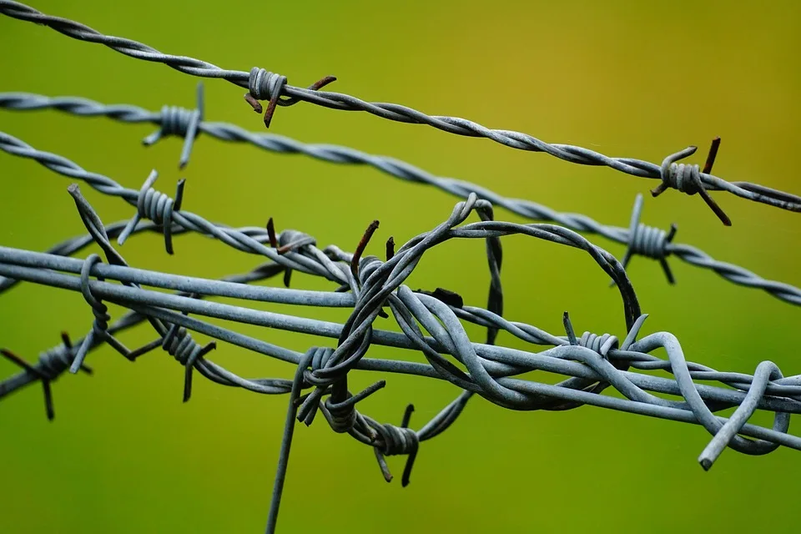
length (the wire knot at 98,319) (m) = 0.027
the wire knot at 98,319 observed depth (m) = 0.288
